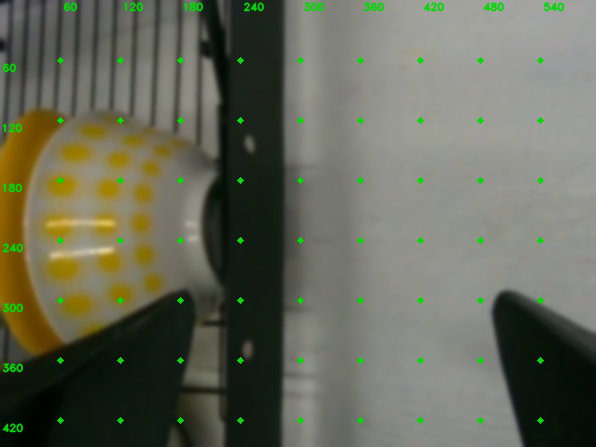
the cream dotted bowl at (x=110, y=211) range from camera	0.210m
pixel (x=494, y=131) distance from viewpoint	0.248m
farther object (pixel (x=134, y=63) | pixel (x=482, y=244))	Pixel (x=134, y=63)
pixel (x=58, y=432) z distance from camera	0.083m
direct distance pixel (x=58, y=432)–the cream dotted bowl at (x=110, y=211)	0.138m
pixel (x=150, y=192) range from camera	0.218m
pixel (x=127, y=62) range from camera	0.377m
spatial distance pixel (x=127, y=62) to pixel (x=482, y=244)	0.273m
